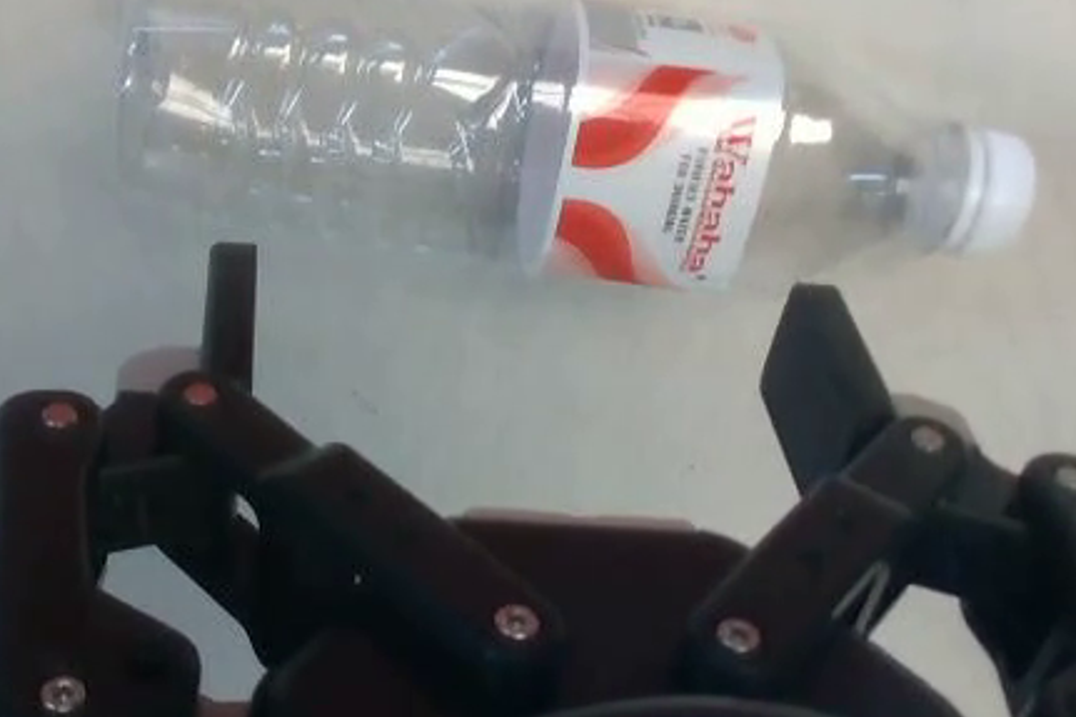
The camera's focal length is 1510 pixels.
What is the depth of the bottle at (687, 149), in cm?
36.8
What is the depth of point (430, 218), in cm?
43.2
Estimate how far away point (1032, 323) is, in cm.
44.5
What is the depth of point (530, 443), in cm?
47.4
